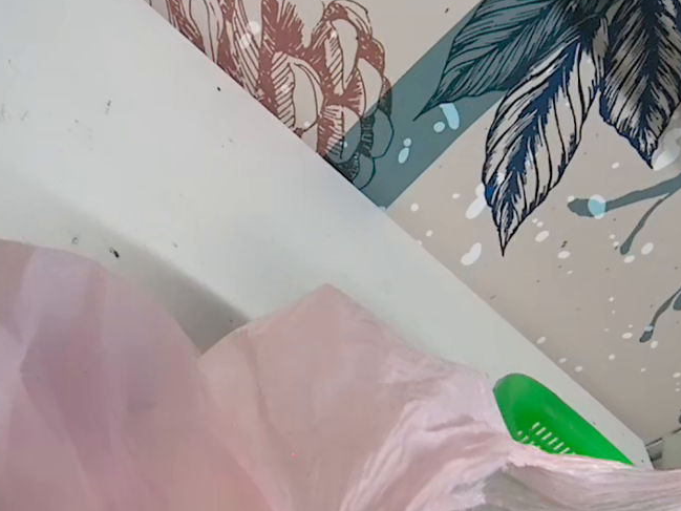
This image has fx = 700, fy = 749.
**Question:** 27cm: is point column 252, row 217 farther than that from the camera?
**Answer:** Yes.

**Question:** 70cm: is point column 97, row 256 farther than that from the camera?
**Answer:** No.

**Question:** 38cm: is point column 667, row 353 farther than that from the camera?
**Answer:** Yes.

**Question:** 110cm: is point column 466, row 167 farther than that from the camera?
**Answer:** No.

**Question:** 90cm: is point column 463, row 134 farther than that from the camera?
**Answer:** No.

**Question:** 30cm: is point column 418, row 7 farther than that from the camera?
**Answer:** Yes.

